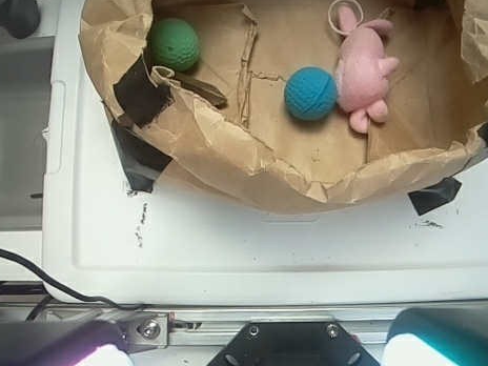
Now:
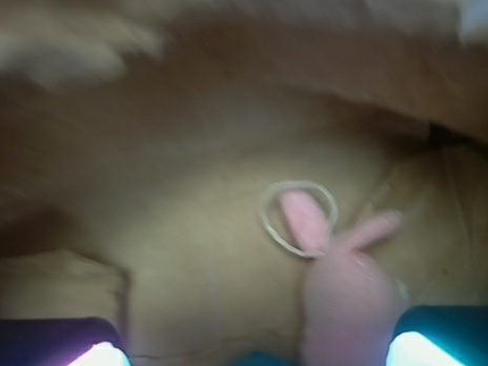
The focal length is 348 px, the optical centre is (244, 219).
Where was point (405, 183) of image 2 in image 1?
[399, 23]
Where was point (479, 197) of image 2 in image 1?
[433, 34]
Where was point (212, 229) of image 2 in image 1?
[302, 23]
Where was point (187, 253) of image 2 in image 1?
[287, 31]
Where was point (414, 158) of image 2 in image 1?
[406, 12]
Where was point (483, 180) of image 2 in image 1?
[436, 25]
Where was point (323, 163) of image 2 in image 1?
[361, 5]
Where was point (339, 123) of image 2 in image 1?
out of view
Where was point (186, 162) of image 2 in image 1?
out of view
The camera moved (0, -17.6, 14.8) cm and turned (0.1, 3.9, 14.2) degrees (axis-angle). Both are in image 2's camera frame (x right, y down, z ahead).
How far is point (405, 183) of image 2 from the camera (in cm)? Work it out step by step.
In image 1: (399, 23)
Lens distortion: too large to triangulate
Estimated depth ≈ 14.3 cm
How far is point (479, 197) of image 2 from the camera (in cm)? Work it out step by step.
In image 1: (433, 34)
Lens distortion: too large to triangulate
Estimated depth ≈ 13.7 cm
